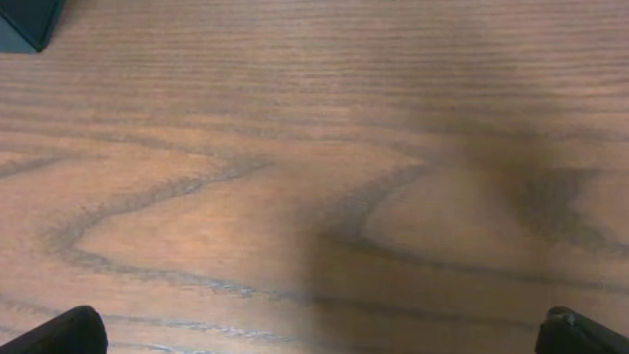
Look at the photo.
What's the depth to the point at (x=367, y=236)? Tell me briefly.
Roughly 209 mm.
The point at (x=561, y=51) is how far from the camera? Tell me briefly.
236 mm from the camera.
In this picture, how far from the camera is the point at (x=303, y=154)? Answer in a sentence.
It's about 227 mm away.
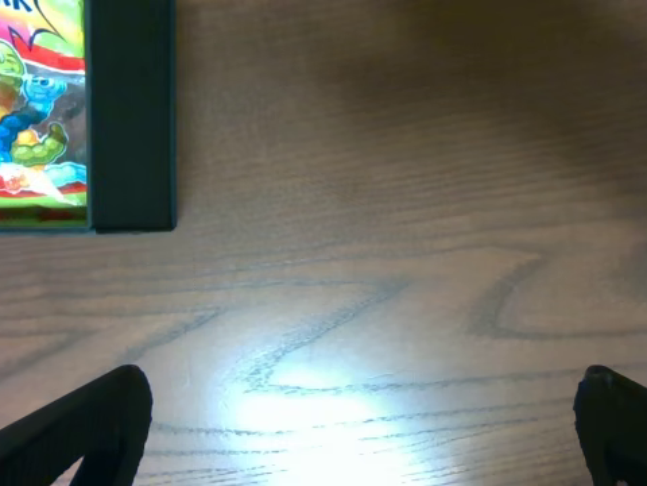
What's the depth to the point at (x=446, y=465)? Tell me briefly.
Roughly 261 mm.
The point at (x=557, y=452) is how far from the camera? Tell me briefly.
255 mm from the camera.
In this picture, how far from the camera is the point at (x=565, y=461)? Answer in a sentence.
It's about 255 mm away.
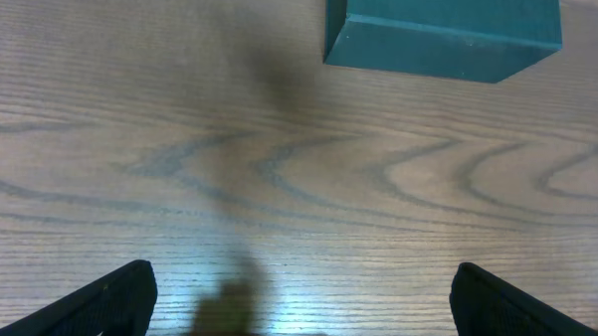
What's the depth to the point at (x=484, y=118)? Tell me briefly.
Roughly 352 mm.
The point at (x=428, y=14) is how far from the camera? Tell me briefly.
263 mm from the camera.
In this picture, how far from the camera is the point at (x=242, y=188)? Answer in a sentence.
It's about 299 mm away.
